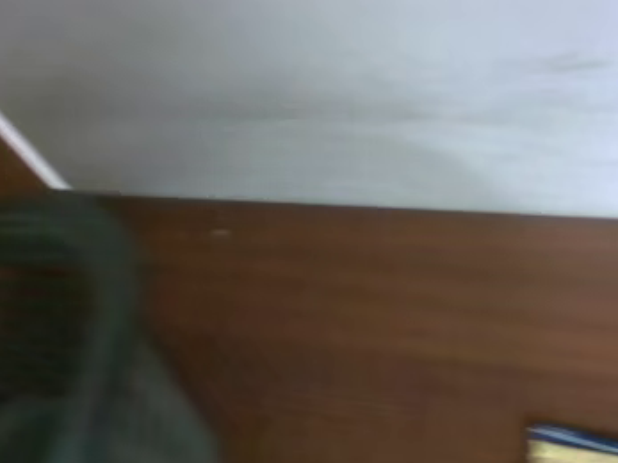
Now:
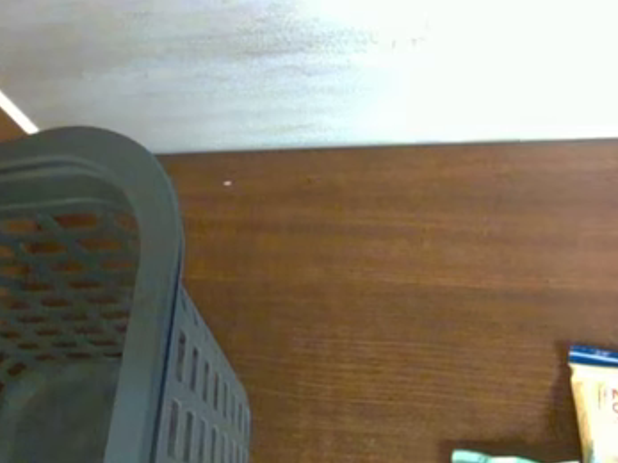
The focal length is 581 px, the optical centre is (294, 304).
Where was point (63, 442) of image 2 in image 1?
out of view
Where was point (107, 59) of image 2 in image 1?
[115, 110]
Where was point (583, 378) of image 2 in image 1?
[542, 456]
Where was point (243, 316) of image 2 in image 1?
[222, 364]
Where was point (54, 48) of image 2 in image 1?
[66, 97]
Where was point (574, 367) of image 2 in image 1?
[534, 445]
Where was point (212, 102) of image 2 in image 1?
[212, 156]
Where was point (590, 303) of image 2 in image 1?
[560, 382]
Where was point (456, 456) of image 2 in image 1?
out of view
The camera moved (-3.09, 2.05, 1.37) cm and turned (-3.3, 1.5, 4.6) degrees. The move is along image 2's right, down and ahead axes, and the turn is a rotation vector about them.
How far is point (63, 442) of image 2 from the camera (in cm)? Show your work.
Match in image 1: out of view, so can't triangulate
Estimated depth ≈ 49.3 cm
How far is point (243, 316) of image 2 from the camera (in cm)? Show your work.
Match in image 1: (222, 364)
Lens distortion: small
With the camera's turn undone = (222, 364) rotated by (3.3, -1.5, -4.6) degrees = (211, 337)
Shift in x = 211 − 243 = -32 px
Pixels from centre = 211 − 294 = -83 px
Depth = (focal length × move right − pixels from centre × move ahead) ÷ shift = (581 × (-3.09) − (-83) × 1.37) ÷ (-32) = (-1795.29 − (-113.71)) ÷ (-32) = -1681.58 ÷ (-32) = 52.5 cm
